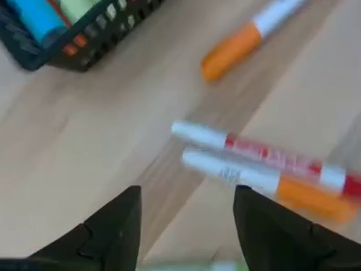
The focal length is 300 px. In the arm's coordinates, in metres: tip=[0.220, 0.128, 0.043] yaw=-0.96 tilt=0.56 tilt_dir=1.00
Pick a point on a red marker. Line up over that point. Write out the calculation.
Red marker: pixel (307, 168)
Where the gripper would land: (205, 200)
Gap right in the image: about 0.052 m
Gap up in the image: about 0.016 m
Image right, in the arm's axes = (cos(yaw), sin(yaw)) = (cos(-0.96), sin(-0.96)) = (0.574, -0.819)
Image up, in the arm's axes = (-sin(yaw), cos(yaw)) = (0.819, 0.574)
Move = gap right * image right + gap up * image up = 0.052 * (0.574, -0.819) + 0.016 * (0.819, 0.574) = (0.043, -0.033) m
New position = tip + move = (0.220, 0.128) + (0.043, -0.033) = (0.263, 0.095) m
Distance to move = sqrt(0.043^2 + (-0.033)^2) = 0.054 m
Lined up before moving (within 0.02 m)? 0.054 >= 0.02, so no
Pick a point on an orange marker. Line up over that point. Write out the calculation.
Orange marker: pixel (269, 180)
Where the gripper would land: (205, 200)
Gap right in the image: about 0.033 m
Gap up in the image: about 0.010 m
Image right, in the arm's axes = (cos(yaw), sin(yaw)) = (cos(-0.96), sin(-0.96)) = (0.574, -0.819)
Image up, in the arm's axes = (-sin(yaw), cos(yaw)) = (0.819, 0.574)
Move = gap right * image right + gap up * image up = 0.033 * (0.574, -0.819) + 0.010 * (0.819, 0.574) = (0.027, -0.021) m
New position = tip + move = (0.220, 0.128) + (0.027, -0.021) = (0.247, 0.107) m
Distance to move = sqrt(0.027^2 + (-0.021)^2) = 0.034 m
Lined up before moving (within 0.02 m)? 0.034 >= 0.02, so no
